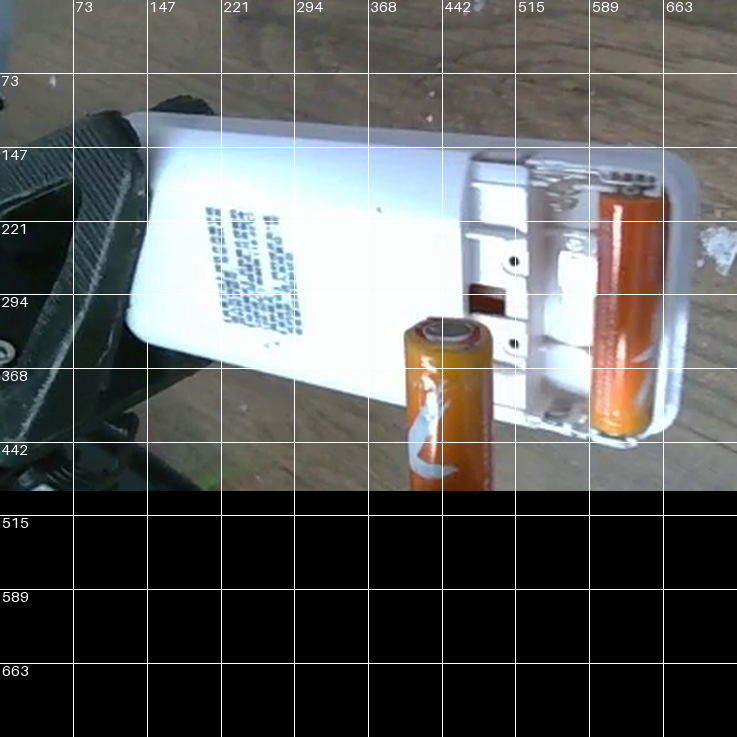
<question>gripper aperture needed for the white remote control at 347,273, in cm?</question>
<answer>5.3 cm.</answer>
